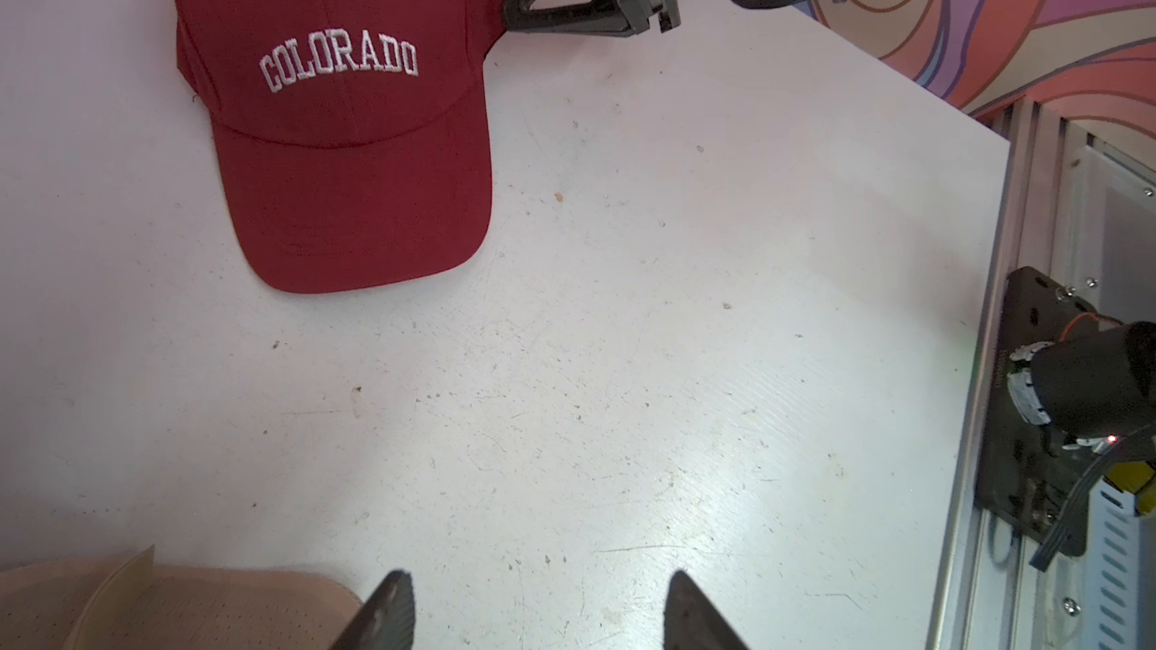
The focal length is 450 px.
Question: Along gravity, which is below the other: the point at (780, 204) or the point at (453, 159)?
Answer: The point at (780, 204).

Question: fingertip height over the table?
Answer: 0.156 meters.

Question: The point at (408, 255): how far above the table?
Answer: 0.017 meters.

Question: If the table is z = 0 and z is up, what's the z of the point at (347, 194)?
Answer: 0.020 meters.

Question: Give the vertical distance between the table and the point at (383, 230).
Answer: 0.018 meters.

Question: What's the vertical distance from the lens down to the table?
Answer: 0.261 meters.

